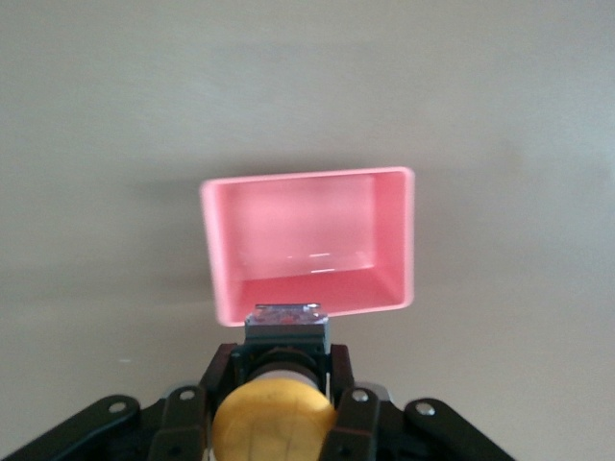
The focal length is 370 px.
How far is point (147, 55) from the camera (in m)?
0.289
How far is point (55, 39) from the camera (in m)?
0.279
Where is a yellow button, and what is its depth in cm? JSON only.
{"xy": [275, 421], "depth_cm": 11.2}
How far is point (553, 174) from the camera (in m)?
0.355
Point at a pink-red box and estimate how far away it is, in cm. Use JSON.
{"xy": [307, 245], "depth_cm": 34.2}
